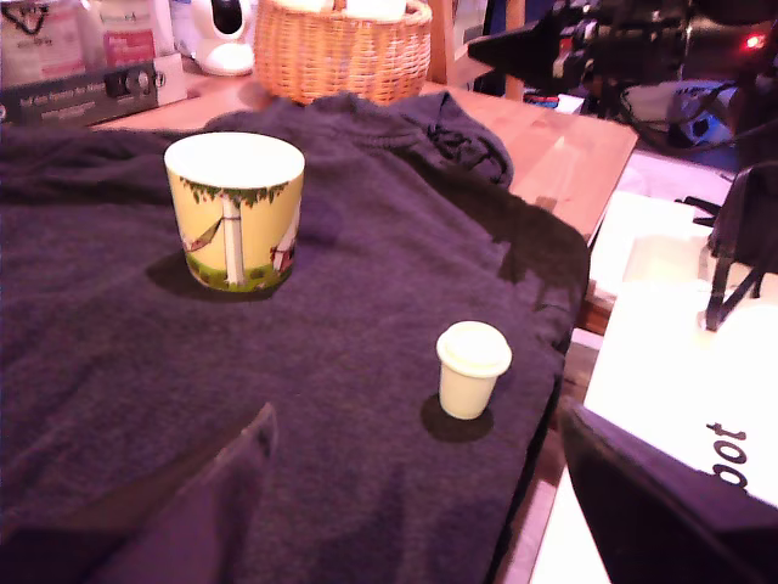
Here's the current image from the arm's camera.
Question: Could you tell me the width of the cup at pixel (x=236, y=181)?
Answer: 7.4 cm

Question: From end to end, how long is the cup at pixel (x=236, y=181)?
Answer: 10.8 cm

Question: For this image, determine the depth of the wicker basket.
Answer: 63.7 cm

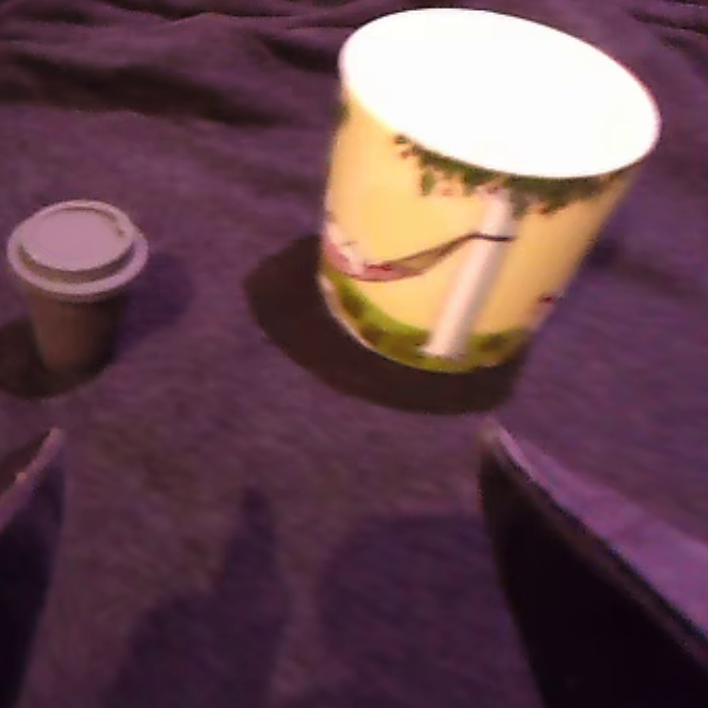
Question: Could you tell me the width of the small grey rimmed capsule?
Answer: 3.1 cm

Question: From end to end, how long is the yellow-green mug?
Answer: 10.5 cm

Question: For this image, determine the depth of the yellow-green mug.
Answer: 23.4 cm

